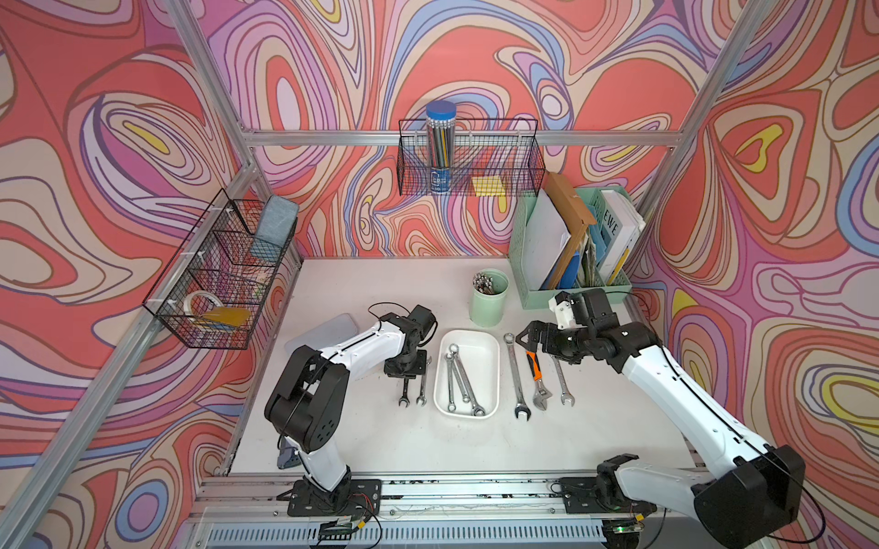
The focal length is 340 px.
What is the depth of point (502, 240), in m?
1.21
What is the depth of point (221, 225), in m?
0.79
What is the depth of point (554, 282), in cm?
99.6
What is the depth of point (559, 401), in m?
0.90
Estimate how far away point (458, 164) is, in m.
1.00
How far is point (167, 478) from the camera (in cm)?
68.0
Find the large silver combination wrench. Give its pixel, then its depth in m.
(521, 408), 0.875 m
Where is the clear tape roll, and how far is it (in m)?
(188, 310), 0.666 m
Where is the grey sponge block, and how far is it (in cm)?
(278, 217), 82.3 cm
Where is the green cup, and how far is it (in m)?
(487, 309), 0.984 m
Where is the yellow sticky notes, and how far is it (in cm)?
(494, 185), 93.1 cm
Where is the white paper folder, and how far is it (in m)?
(547, 225), 0.974 m
